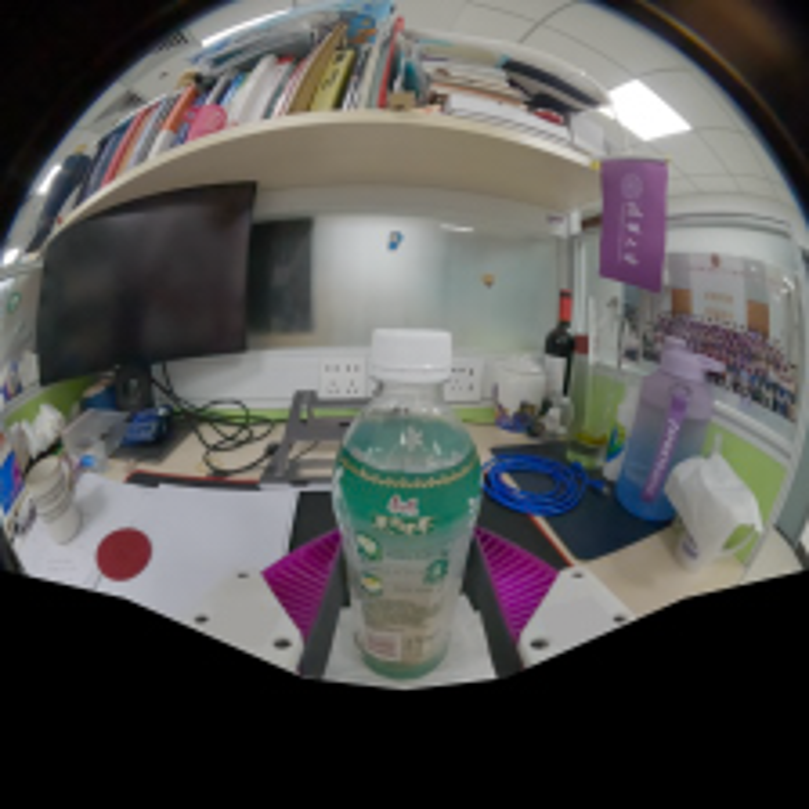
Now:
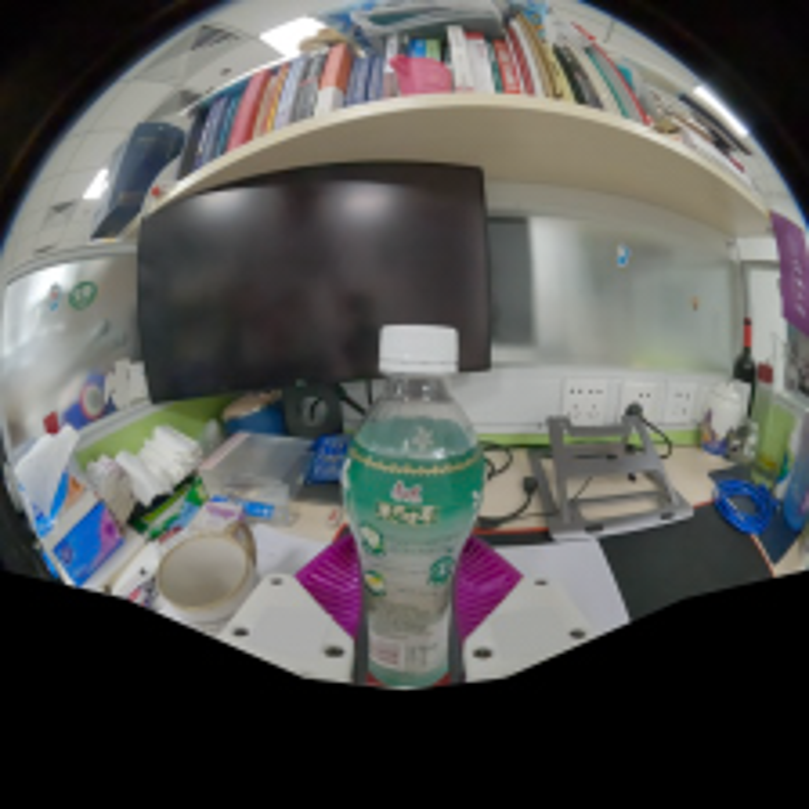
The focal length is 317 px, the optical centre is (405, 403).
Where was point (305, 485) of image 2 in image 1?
[120, 446]
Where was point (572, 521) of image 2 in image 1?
[284, 476]
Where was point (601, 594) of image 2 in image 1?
[272, 535]
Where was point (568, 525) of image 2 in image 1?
[278, 478]
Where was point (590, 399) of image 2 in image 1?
[348, 376]
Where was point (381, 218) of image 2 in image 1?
[174, 235]
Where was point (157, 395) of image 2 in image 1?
[44, 378]
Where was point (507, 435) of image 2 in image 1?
[275, 409]
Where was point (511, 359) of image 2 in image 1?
[279, 343]
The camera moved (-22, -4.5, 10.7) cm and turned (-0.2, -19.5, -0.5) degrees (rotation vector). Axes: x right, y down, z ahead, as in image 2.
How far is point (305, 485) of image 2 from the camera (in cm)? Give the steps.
Same point in image 1: (120, 446)
Lens distortion: too large to triangulate
Depth by eye ≈ 44.1 cm
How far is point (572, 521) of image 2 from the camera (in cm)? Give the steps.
Same point in image 1: (284, 476)
Lens distortion: too large to triangulate
Depth by eye ≈ 31.9 cm
